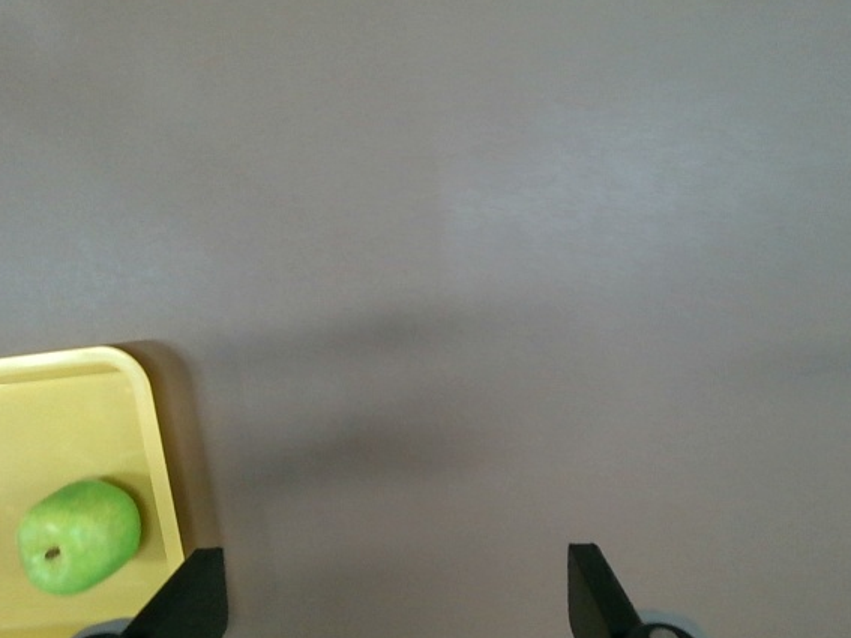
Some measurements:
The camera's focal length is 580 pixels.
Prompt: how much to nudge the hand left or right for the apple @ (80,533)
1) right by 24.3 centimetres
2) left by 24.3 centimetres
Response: 2

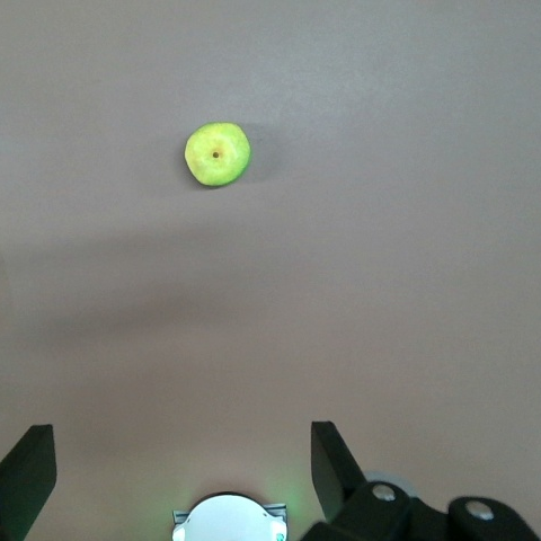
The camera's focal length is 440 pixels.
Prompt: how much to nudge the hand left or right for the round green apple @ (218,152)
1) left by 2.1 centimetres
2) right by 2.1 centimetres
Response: 2

